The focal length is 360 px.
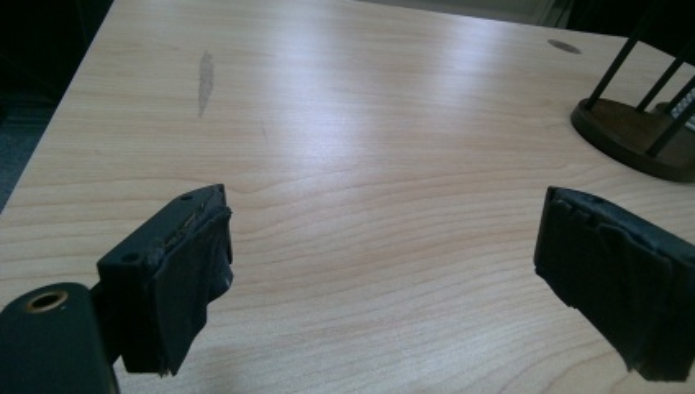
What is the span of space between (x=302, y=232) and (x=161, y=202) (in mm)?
64

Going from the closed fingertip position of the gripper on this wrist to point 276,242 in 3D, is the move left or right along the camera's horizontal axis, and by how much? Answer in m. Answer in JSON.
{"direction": "left", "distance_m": 0.040}

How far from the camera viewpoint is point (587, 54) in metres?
0.499

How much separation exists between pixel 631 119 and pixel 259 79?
31.6 cm

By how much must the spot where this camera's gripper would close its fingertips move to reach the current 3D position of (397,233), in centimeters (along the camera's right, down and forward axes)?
(1.4, 1.0, 5.6)

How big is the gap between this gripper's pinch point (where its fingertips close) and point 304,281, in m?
0.046

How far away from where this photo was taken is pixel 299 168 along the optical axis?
192 millimetres

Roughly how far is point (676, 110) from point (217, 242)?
16.76 inches

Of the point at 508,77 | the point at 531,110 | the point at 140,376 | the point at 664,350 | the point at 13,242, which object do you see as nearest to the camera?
the point at 664,350

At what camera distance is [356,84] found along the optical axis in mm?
281

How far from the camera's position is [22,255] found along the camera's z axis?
0.418 feet

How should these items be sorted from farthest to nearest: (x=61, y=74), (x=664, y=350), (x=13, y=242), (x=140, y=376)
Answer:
(x=61, y=74) > (x=13, y=242) > (x=140, y=376) > (x=664, y=350)

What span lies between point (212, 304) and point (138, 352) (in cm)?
6.3

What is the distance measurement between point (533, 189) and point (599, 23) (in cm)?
159.8

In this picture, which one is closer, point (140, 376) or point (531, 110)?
point (140, 376)

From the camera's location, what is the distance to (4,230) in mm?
133

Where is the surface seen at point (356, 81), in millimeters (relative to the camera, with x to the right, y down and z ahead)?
(7, -93, 286)

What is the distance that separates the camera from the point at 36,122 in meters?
1.023

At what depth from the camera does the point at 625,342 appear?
0.069 m

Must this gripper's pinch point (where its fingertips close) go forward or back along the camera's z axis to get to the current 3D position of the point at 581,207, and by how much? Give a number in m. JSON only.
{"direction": "back", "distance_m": 0.035}

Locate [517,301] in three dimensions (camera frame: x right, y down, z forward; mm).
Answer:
(73, 45, 153)

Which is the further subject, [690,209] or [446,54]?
[446,54]

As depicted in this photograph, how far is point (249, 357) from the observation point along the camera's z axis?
0.381 feet

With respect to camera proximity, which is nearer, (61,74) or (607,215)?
(607,215)

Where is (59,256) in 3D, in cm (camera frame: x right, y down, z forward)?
(-10.6, 2.2, 12.9)

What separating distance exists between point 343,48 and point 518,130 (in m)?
0.172

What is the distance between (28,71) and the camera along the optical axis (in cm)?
107.5
